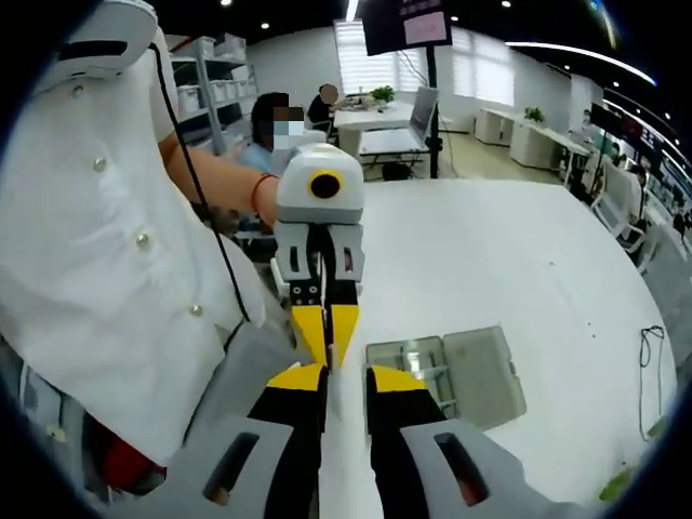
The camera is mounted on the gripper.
**I want the one farther from the camera, the spot at pixel (313,331) or the spot at pixel (506,150).**
The spot at pixel (506,150).

**I want the one farther from the camera, the spot at pixel (241,395) or the spot at pixel (466,104).**
The spot at pixel (466,104).

**I want the one farther from the camera, the spot at pixel (446,343) or the spot at pixel (508,103).**
The spot at pixel (508,103).

**What distance separates the spot at pixel (305,223) from the camera?**
20.3 centimeters.

